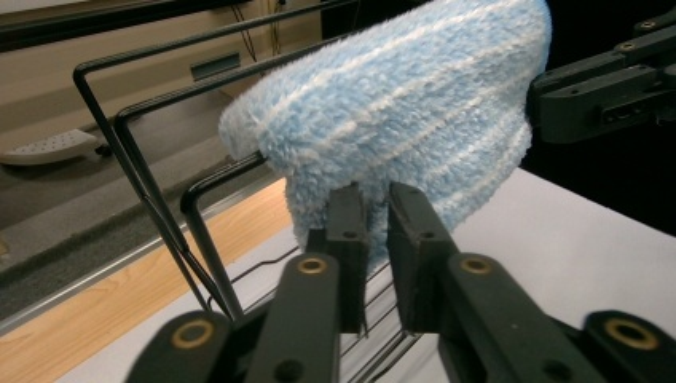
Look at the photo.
If I'm looking through this camera, how far away is the point at (518, 205)? Measure in mm. No need to be exact. Just the number.
Answer:
463
Can you tell me which is farther away, the point at (507, 227) or the point at (211, 152)?
Answer:
point at (211, 152)
If I'm looking through this camera, how far away is the point at (624, 256)? Measure in mm. No need to be exact. Just the number.
Answer:
400
Which of the point at (31, 238) and the point at (620, 243) is the camera farther from?
Answer:
point at (31, 238)
